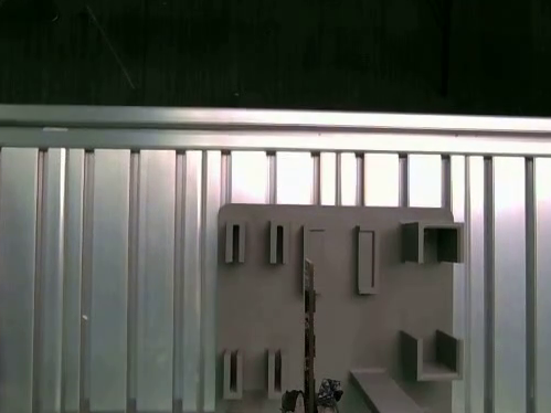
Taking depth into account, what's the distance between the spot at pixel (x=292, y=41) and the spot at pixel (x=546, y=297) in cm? 99.7
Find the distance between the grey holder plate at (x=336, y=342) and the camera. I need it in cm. 37.1
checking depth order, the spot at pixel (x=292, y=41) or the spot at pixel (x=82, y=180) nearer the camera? spot at pixel (x=82, y=180)
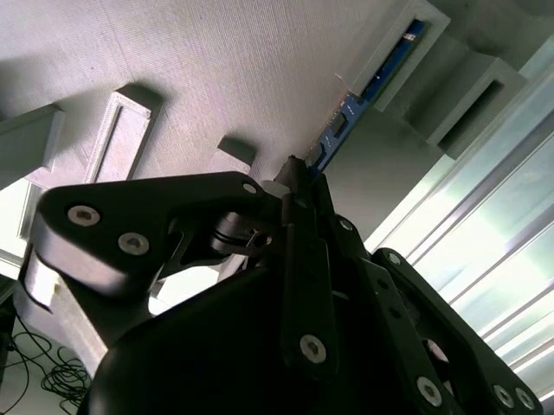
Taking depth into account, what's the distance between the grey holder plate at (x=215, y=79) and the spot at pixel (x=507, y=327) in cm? 22.8
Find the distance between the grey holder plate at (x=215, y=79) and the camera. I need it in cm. 14.3
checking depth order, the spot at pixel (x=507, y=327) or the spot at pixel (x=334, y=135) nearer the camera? spot at pixel (x=334, y=135)
